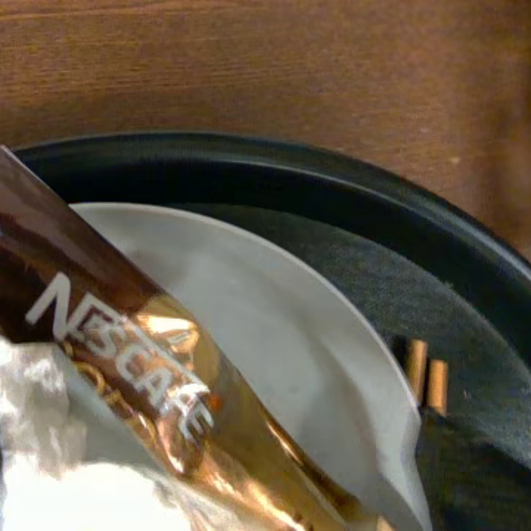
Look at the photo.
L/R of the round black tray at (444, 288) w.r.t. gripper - Right.
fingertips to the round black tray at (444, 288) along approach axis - 3 in.
